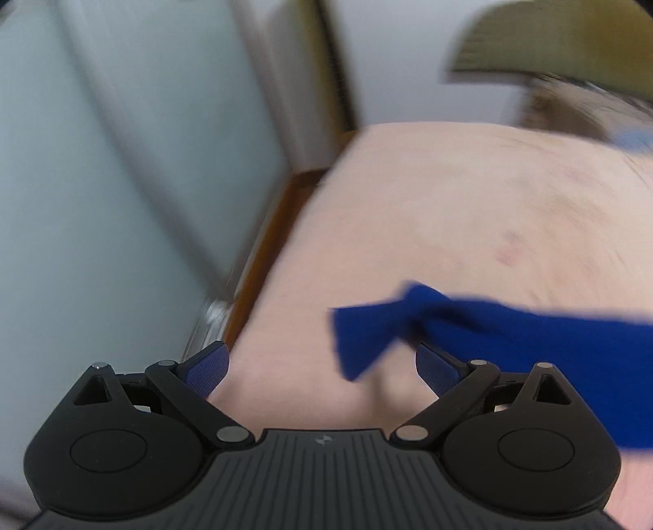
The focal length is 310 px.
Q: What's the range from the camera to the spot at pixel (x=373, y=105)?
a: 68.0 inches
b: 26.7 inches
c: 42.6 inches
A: c
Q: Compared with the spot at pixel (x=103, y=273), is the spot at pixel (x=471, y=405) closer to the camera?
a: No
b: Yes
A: b
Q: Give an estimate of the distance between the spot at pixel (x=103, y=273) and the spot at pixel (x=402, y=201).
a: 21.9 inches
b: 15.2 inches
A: a
